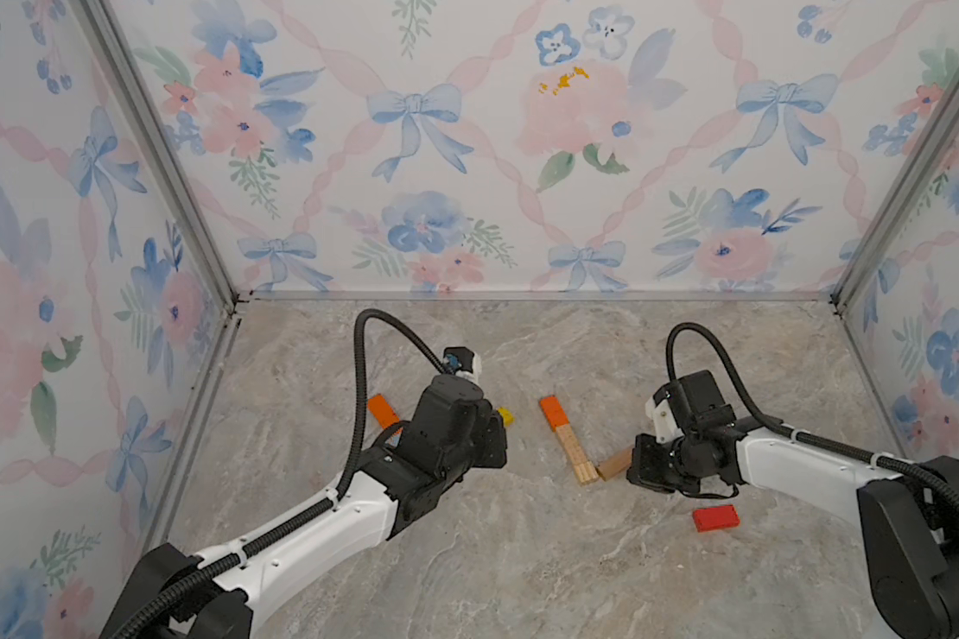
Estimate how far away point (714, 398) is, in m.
0.782
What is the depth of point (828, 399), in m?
1.088
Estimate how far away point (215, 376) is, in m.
1.143
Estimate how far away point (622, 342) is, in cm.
116.6
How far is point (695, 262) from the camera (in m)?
1.221
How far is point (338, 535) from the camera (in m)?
0.534
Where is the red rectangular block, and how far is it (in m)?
(717, 517), 0.949 m
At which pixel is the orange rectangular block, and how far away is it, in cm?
(556, 415), 105.9 cm
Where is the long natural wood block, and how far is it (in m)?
(579, 458), 1.003 m
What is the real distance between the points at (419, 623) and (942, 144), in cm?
104.1
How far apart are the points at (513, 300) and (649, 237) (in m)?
0.275
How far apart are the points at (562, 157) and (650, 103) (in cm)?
15.6
